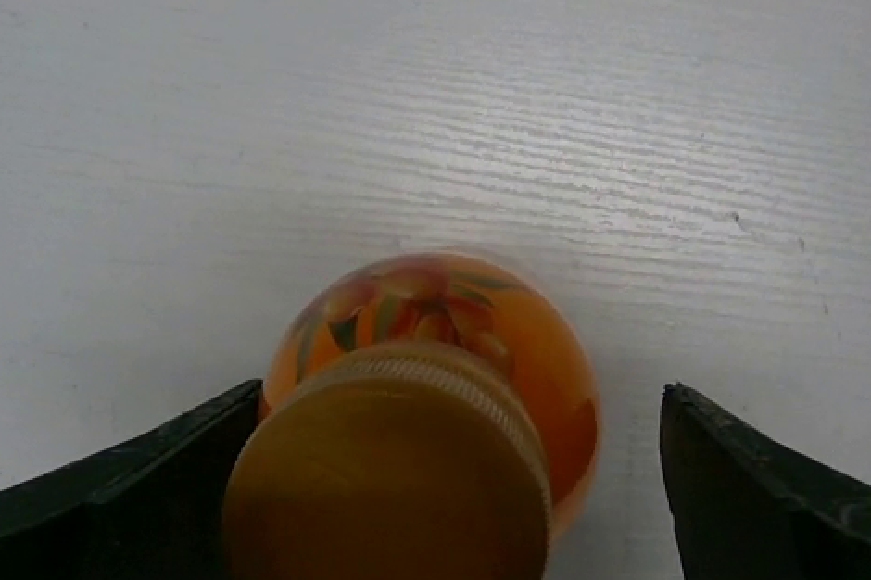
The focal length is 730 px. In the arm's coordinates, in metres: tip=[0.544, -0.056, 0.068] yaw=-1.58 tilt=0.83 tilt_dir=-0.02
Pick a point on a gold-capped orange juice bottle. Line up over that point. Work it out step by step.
Gold-capped orange juice bottle: at (414, 471)
Where the gripper would land: (465, 398)
Error right in the image ≈ -0.003 m
Error up in the image ≈ 0.002 m
Image right, in the arm's axes = (cos(yaw), sin(yaw)) = (cos(-1.58), sin(-1.58)) = (-0.009, -1.000)
Image up, in the arm's axes = (-sin(yaw), cos(yaw)) = (1.000, -0.009)
Move = error right * image right + error up * image up = -0.003 * (-0.009, -1.000) + 0.002 * (1.000, -0.009) = (0.002, 0.003) m
Goal = tip + move = (0.544, -0.056) + (0.002, 0.003) = (0.546, -0.053) m
Distance to move = sqrt(0.002^2 + 0.003^2) = 0.004 m
Lined up before moving (within 0.02 m)? 0.004 < 0.02, so yes
